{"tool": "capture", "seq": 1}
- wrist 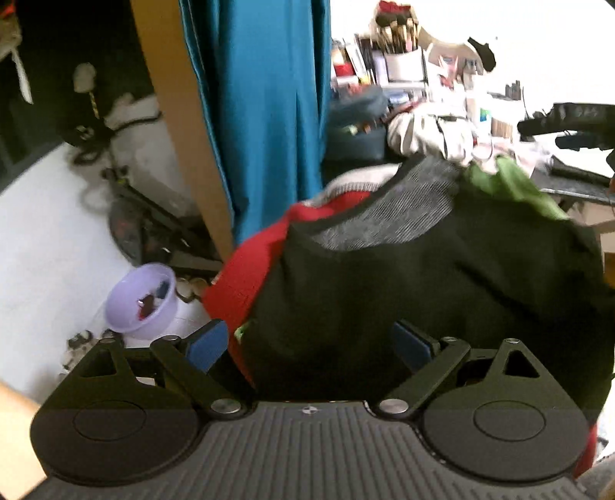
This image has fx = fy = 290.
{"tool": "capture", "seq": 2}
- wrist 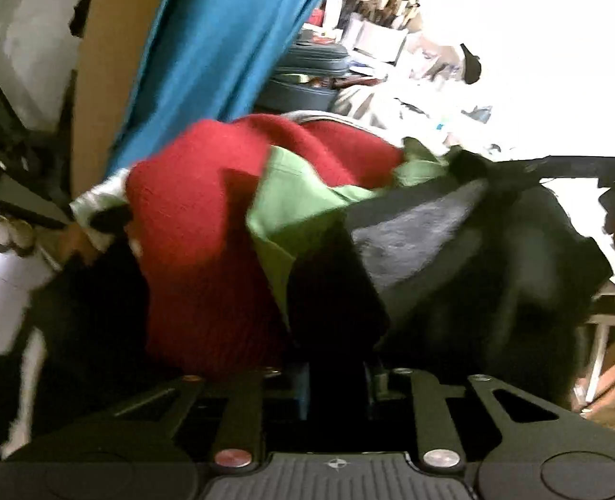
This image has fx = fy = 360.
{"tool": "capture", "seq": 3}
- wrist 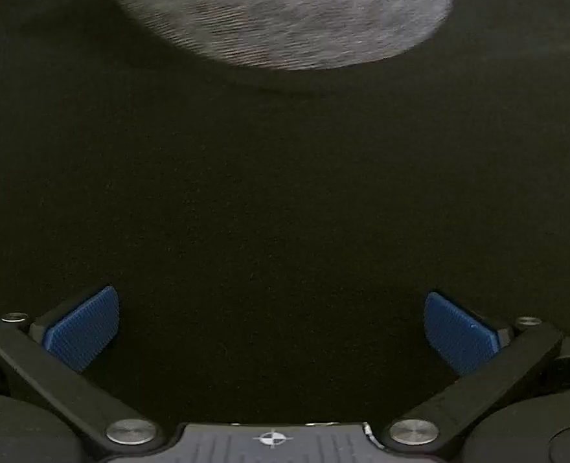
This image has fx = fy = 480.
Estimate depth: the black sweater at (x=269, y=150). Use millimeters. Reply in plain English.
I'd estimate 164 mm.
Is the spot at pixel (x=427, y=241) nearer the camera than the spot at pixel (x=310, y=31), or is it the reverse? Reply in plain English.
The spot at pixel (x=427, y=241), I think.
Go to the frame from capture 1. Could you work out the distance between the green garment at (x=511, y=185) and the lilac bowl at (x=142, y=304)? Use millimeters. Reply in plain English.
~1644 mm
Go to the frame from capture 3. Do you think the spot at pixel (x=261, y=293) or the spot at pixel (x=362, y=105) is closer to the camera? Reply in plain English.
The spot at pixel (x=261, y=293) sits closer.
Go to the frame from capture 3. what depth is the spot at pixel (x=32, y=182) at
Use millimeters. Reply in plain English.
The depth is 149 mm.
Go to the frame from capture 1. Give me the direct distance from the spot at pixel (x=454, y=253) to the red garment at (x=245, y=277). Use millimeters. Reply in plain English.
Estimated: 183 mm.
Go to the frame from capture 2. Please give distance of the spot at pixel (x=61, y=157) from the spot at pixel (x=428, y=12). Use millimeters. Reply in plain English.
Somewhere around 1192 mm.
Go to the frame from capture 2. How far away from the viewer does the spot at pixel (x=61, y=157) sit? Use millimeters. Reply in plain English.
Approximately 943 mm.
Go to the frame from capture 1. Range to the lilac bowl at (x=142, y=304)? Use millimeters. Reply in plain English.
Estimated at 1380 mm.
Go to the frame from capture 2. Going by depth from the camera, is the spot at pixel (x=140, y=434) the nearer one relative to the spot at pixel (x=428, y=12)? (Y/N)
Y
